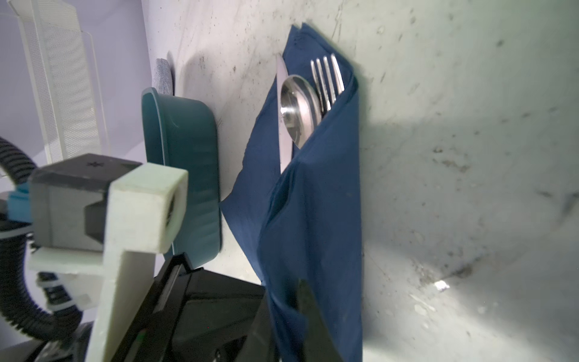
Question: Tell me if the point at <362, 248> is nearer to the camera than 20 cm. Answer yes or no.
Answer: yes

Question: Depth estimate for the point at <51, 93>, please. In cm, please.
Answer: 38.7

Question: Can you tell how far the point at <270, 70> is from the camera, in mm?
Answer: 169

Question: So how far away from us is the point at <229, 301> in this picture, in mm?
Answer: 116

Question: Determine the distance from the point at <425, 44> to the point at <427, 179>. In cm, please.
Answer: 5.5

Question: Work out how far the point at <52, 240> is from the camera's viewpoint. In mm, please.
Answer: 75

